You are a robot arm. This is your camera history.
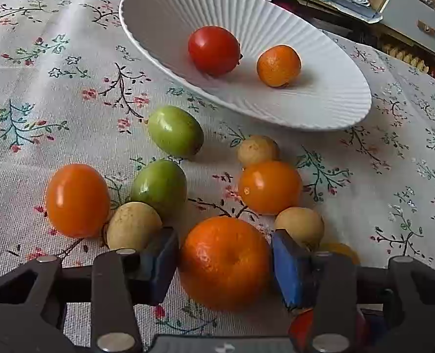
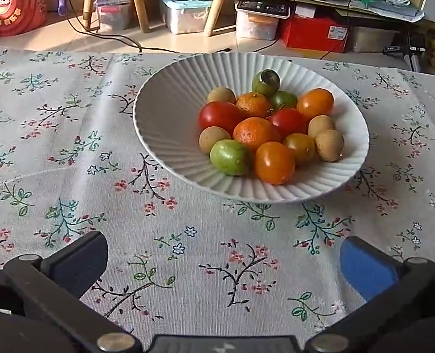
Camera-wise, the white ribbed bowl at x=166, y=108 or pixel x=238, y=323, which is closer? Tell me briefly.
Pixel x=238, y=323 is closest.
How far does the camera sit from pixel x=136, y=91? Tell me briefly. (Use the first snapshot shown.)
Estimated at 9.3 in.
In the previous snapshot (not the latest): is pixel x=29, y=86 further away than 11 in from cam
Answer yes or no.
No
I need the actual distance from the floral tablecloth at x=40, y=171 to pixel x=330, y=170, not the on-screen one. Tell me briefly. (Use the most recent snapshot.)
About 9.7 in apart.
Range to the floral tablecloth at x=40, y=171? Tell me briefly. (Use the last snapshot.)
I'd estimate 11.5 in.
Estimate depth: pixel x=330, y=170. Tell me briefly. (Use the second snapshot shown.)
Its depth is about 11.2 in.
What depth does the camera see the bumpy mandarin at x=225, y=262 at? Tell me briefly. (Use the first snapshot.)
5.1 in, roughly.
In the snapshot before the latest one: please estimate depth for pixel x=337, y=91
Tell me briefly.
Roughly 11.0 in from the viewpoint.
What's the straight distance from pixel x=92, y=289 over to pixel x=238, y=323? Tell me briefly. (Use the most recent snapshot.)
My estimate is 3.9 in.
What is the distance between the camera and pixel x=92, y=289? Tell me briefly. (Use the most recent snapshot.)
I'd estimate 9.1 in.
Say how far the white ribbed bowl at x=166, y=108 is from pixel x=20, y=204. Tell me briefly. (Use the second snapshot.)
About 6.1 in apart.
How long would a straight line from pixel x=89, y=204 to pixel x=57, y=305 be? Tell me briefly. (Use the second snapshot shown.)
Just about 8.3 in.
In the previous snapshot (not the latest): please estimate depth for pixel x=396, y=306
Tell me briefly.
Close to 3.0 in.
